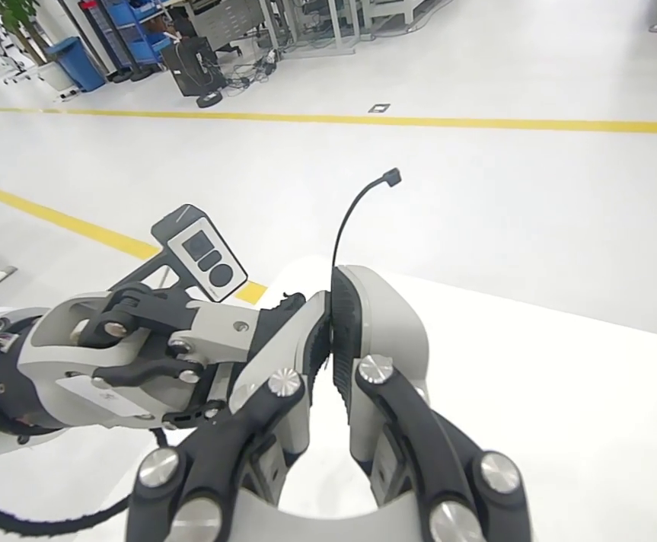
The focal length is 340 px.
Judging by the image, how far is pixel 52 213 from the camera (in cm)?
248.5

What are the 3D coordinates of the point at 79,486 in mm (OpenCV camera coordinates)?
(-821, 712, 1085)

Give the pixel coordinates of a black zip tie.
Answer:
(346,215)

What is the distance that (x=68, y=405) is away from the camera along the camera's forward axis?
0.148 m

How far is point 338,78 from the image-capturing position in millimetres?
2969

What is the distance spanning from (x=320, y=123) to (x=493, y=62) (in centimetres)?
128.0

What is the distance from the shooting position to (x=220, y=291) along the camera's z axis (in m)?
0.240

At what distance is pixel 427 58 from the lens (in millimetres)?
2795

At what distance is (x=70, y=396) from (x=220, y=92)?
12.864ft

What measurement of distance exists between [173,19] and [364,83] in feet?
7.019

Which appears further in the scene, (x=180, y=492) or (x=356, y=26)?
(x=356, y=26)

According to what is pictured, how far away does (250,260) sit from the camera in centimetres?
165.2

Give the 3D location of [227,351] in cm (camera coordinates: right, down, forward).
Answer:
(-4.3, 3.4, 14.1)

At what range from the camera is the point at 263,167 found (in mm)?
2236

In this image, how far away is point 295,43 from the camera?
3.758 meters

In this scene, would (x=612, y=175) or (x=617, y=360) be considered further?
(x=612, y=175)

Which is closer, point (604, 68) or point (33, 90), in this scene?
point (604, 68)

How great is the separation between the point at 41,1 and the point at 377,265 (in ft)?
18.039
